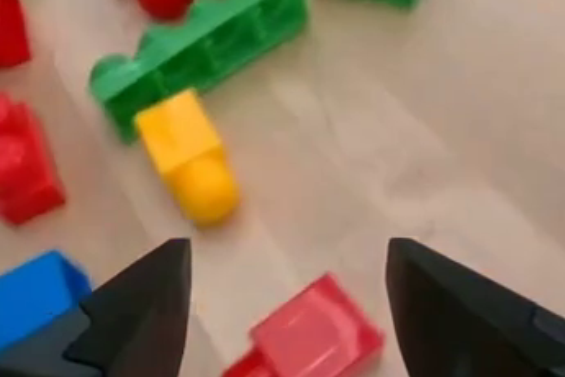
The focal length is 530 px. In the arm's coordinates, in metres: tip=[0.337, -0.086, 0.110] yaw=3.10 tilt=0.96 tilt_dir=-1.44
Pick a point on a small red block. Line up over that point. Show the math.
Small red block: pixel (302, 349)
Where the gripper would land: (327, 355)
Offset right in the picture ≈ -0.009 m
Offset up in the picture ≈ 0.002 m
Picture right, in the arm's axes = (cos(yaw), sin(yaw)) = (cos(3.10), sin(3.10)) = (-0.999, 0.042)
Picture up, in the arm's axes = (-sin(yaw), cos(yaw)) = (-0.042, -0.999)
Move = offset right × picture right + offset up × picture up = -0.009 × (-0.999, 0.042) + 0.002 × (-0.042, -0.999) = (0.009, -0.002) m
Goal = tip + move = (0.337, -0.086) + (0.009, -0.002) = (0.346, -0.088) m
Length of the move = √(0.009² + (-0.002)²) = 0.009 m
Already lined up (within 0.02 m)? 0.009 < 0.02, so yes
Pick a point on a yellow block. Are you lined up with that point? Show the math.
Yellow block: pixel (189, 154)
Where the gripper would land: (327, 355)
Offset right in the picture ≈ -0.053 m
Offset up in the picture ≈ 0.087 m
Picture right, in the arm's axes = (cos(yaw), sin(yaw)) = (cos(3.10), sin(3.10)) = (-0.999, 0.042)
Picture up, in the arm's axes = (-sin(yaw), cos(yaw)) = (-0.042, -0.999)
Move = offset right × picture right + offset up × picture up = -0.053 × (-0.999, 0.042) + 0.087 × (-0.042, -0.999) = (0.049, -0.089) m
Goal = tip + move = (0.337, -0.086) + (0.049, -0.089) = (0.386, -0.175) m
Length of the move = √(0.049² + (-0.089)²) = 0.102 m
Lined up (within 0.02 m)? 0.102 ≥ 0.02, so no
